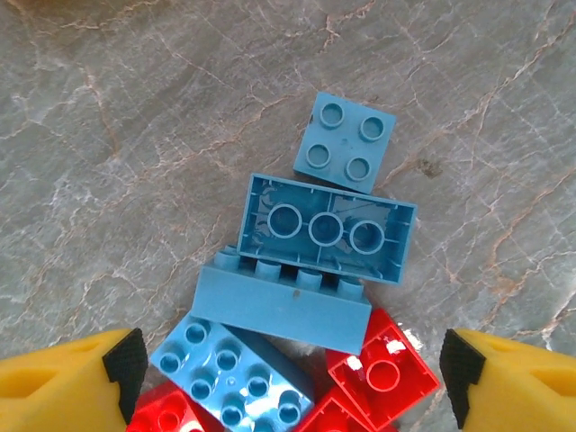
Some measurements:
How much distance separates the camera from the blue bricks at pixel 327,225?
Approximately 138 mm.
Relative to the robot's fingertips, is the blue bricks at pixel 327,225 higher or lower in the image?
Higher.
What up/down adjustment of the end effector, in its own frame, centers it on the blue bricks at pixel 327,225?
Up by 8 mm.
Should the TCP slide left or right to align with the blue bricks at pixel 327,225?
Right.
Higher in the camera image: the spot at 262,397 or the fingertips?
The fingertips.
